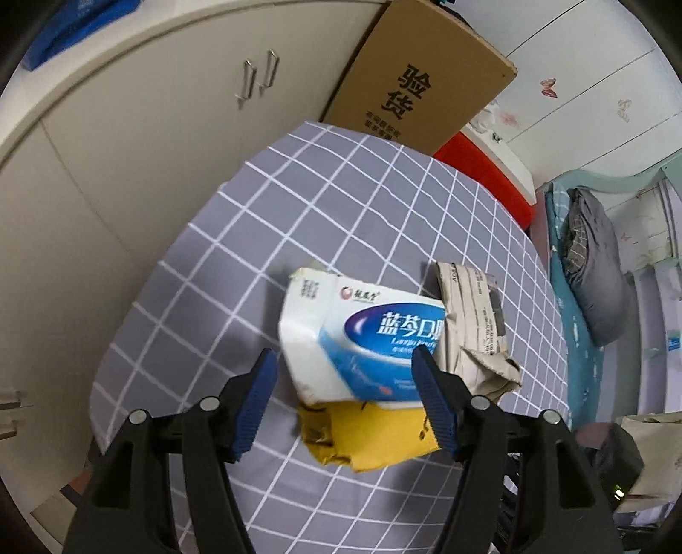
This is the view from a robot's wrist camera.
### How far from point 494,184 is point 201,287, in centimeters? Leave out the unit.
142.1

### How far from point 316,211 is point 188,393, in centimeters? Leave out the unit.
15.8

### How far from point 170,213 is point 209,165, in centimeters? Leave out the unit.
13.6

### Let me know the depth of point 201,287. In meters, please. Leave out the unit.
0.149

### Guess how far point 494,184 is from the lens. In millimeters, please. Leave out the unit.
1134

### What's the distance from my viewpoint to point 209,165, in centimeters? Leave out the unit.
48.1

